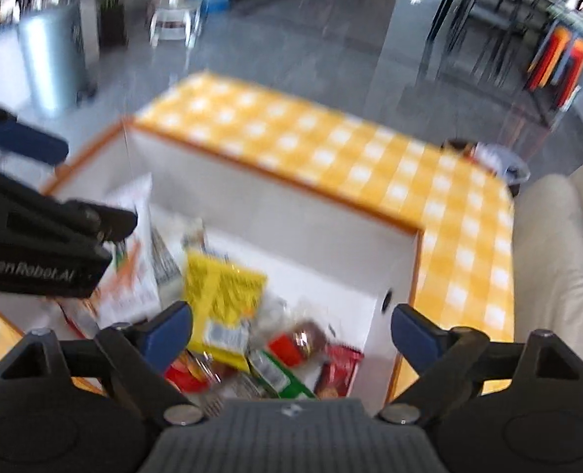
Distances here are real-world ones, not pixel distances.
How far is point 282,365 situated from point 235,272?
0.270ft

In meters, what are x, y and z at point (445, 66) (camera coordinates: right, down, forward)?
(0.954, -1.045, 1.982)

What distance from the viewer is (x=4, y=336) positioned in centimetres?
26.4

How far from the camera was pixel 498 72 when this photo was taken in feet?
7.033

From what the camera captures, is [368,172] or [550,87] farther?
[550,87]

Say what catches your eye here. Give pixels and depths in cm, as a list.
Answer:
- green-wrapped stick (274, 374): 25.4 cm
- yellow packet (222, 308): 27.1 cm
- red packet (341, 369): 29.3 cm
- white packet (136, 263): 27.0 cm

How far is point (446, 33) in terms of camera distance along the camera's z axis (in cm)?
247.5

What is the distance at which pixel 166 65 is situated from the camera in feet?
4.751

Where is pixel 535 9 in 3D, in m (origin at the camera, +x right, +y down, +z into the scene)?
(1.961, -1.795, 2.052)

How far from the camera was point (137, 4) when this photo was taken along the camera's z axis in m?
1.733

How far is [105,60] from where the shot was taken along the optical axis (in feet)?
4.617

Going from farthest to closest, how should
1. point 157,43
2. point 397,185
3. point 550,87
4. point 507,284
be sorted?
1. point 550,87
2. point 157,43
3. point 397,185
4. point 507,284

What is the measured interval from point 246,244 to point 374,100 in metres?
1.349

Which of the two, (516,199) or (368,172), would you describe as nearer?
(368,172)

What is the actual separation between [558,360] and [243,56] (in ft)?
5.874

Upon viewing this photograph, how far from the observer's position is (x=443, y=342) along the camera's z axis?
95 millimetres

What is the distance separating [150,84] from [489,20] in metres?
2.254

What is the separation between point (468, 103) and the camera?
66.80 inches
